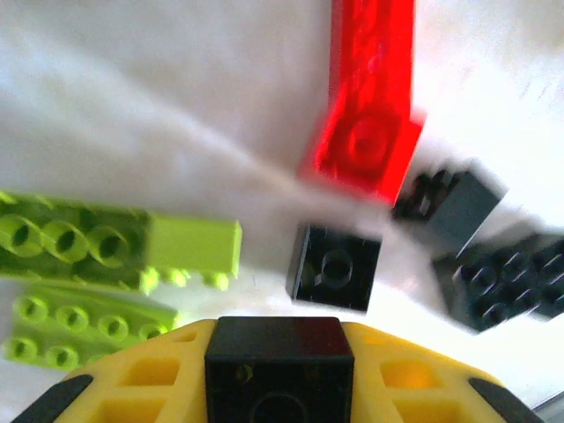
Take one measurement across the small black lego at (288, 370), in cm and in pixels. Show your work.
Physical span ≈ 3.0 cm
Edges: (205, 370), (352, 370)
Apparent span = 352 - 205 = 147 px
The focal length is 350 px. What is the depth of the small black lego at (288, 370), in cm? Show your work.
Depth = focal length × physical span / apparent span = 350 × 3.0 / 147 = 7.1 cm
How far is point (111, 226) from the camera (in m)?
0.132
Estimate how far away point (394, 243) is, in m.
0.165
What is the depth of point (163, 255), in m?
0.123
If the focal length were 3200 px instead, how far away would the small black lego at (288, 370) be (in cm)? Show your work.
Depth = focal length × physical span / apparent span = 3200 × 3.0 / 147 = 65.3 cm
